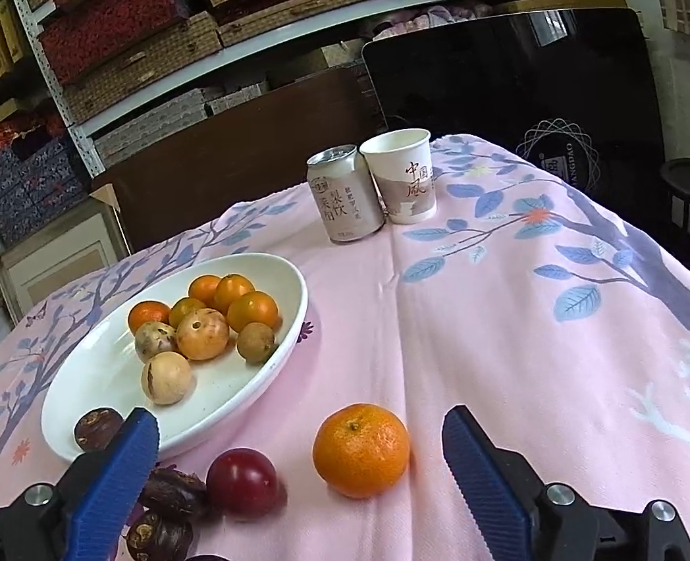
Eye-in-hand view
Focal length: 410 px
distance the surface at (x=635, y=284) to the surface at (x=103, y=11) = 128.6 centimetres
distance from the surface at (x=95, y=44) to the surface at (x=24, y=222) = 79.9 centimetres
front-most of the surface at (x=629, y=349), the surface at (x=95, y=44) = the surface at (x=629, y=349)
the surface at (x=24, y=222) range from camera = 121.0 centimetres
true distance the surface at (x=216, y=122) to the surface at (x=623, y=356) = 116.3 centimetres
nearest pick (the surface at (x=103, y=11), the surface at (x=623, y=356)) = the surface at (x=623, y=356)
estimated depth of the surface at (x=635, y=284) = 22.2 centimetres
